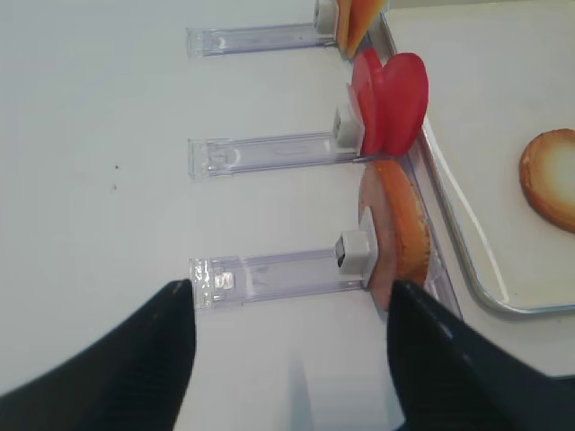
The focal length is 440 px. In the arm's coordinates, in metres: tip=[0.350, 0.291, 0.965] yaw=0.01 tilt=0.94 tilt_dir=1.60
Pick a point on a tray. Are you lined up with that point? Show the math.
Tray: at (499, 58)
Where the gripper would land, going straight down: (299, 400)
Gap right in the picture: about 0.211 m
Gap up in the picture: about 0.313 m
Picture right, in the arm's axes = (cos(yaw), sin(yaw)) = (cos(0.01), sin(0.01)) = (1.000, 0.010)
Picture up, in the arm's axes = (-sin(yaw), cos(yaw)) = (-0.010, 1.000)
Move = gap right * picture right + gap up * picture up = 0.211 * (1.000, 0.010) + 0.313 * (-0.010, 1.000) = (0.208, 0.315) m
New position = tip + move = (0.350, 0.291) + (0.208, 0.315) = (0.558, 0.606) m
Distance to move = sqrt(0.208^2 + 0.315^2) = 0.377 m
Lined up (within 0.02 m)? 0.377 >= 0.02, so no
